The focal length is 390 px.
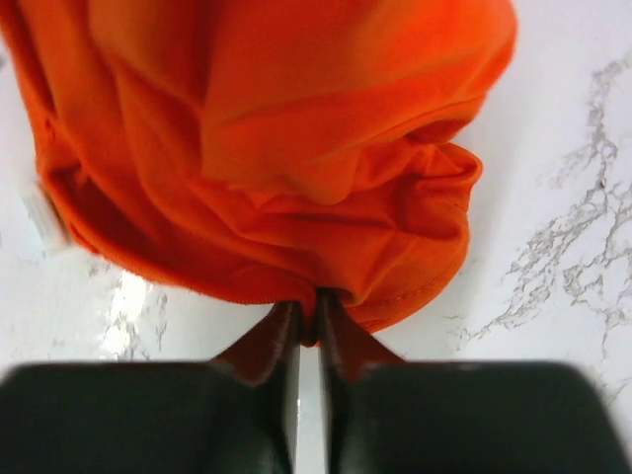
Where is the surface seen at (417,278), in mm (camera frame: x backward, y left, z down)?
(-136, -36, 14)

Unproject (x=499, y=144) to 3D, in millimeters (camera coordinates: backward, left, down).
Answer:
(-160, -77, -39)

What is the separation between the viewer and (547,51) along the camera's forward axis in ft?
0.52

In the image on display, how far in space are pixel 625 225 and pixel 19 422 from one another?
0.21 m

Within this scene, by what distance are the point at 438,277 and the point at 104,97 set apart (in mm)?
123

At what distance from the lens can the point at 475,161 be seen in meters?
0.14

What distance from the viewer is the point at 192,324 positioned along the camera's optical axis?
0.15m

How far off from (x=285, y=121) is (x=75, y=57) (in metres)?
0.07

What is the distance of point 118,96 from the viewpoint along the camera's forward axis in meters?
0.11

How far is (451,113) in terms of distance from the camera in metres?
0.10

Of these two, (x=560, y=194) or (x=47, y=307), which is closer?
(x=47, y=307)

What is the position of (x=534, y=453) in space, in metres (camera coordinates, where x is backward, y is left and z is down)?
(-0.029, -0.017, 0.017)

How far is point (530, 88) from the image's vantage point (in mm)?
159

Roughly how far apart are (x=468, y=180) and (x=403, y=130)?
5.6cm

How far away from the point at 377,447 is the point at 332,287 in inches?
3.88

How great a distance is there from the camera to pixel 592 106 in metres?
0.16

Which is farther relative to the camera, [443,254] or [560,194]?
[560,194]

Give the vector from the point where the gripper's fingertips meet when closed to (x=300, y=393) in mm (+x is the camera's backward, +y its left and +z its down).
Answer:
(-10, 4, 44)

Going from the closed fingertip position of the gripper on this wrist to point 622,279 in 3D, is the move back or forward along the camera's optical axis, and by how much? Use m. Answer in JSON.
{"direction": "forward", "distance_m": 0.023}

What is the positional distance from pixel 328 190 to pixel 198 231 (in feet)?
0.15

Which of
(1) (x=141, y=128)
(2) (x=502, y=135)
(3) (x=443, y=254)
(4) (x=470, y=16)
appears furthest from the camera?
(2) (x=502, y=135)

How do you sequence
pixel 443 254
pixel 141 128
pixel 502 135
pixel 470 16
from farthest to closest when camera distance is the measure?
pixel 502 135
pixel 443 254
pixel 141 128
pixel 470 16

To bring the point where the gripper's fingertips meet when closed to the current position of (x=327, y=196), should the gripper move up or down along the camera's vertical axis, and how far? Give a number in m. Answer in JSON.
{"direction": "up", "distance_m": 0.032}

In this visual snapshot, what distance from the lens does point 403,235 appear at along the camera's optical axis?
5.10 inches

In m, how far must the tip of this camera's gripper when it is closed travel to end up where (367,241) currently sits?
0.04

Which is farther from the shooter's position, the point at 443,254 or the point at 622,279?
the point at 622,279

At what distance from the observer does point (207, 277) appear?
13.0cm
